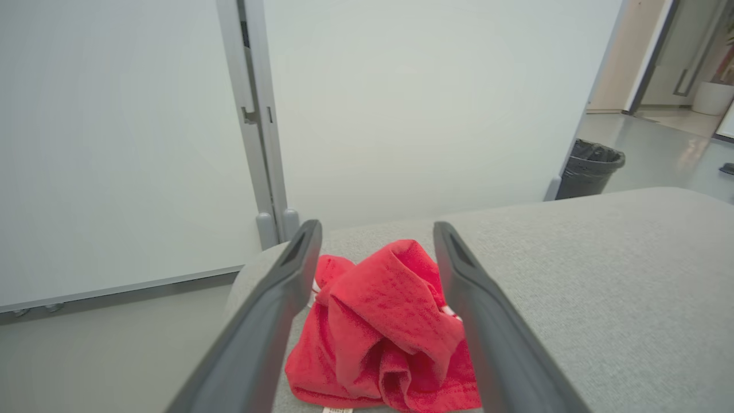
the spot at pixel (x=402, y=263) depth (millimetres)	206
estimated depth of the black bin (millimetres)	974
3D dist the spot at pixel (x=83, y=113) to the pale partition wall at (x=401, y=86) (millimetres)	669
